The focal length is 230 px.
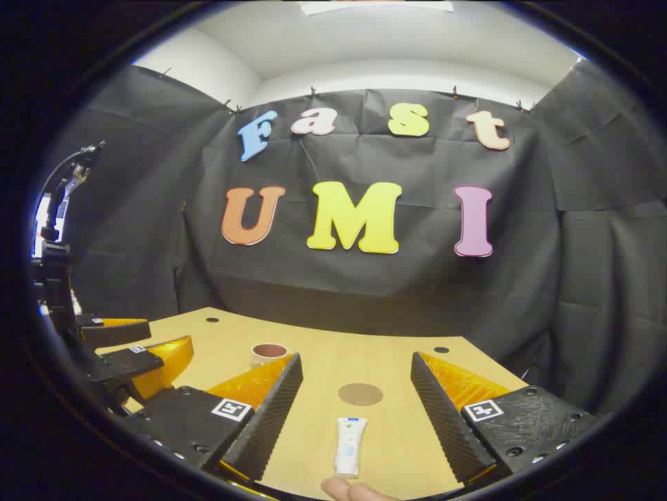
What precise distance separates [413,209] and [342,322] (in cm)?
56.4

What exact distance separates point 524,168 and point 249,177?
130.8cm

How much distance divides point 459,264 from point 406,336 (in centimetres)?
36.8

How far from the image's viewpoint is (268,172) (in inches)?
39.69

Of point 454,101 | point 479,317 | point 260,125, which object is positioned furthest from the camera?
point 260,125

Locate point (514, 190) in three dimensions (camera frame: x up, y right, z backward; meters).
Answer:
(0.287, 0.713, -0.640)

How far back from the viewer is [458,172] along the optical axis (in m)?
0.749

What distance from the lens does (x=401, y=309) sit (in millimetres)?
765

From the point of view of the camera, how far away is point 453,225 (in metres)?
0.719

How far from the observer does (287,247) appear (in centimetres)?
90.8

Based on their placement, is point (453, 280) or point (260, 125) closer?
point (453, 280)

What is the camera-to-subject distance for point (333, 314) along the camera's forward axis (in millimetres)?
822

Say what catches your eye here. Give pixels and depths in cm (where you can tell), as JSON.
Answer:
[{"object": "cup", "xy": [269, 354]}, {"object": "white toothpaste tube", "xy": [349, 445]}, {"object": "round brown coaster", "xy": [359, 394], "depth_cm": 37.5}]

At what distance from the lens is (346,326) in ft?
2.656

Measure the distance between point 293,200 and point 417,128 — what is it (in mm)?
688

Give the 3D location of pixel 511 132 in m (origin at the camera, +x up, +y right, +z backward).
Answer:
(0.655, 0.805, -0.644)

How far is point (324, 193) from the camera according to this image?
919 millimetres
